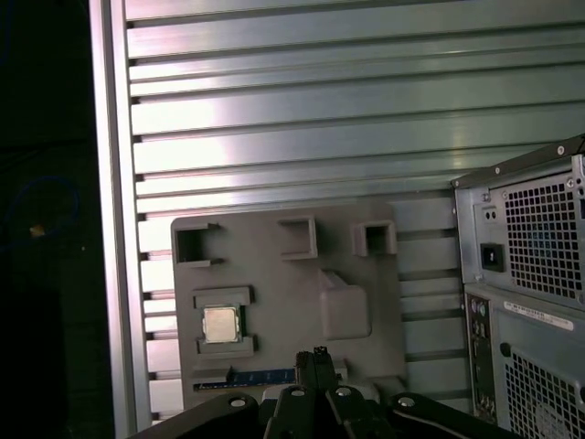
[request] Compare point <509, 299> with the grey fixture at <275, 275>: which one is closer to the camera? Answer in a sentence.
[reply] I'd say point <509, 299>.
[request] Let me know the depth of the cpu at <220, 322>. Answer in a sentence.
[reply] It's about 0.340m away.
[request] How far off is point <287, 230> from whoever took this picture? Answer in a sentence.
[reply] The camera is 0.354m from point <287, 230>.
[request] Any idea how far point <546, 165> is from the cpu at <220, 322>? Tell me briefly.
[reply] roughly 0.286m
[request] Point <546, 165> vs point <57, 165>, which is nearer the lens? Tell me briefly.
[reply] Point <546, 165>.
